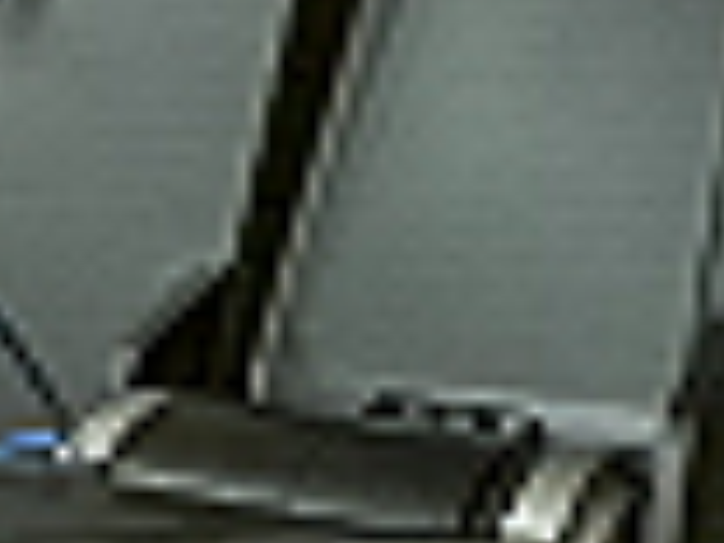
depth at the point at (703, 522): 394 mm.
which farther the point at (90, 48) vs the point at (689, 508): The point at (90, 48).
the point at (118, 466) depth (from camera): 392 mm.
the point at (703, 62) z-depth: 482 mm.
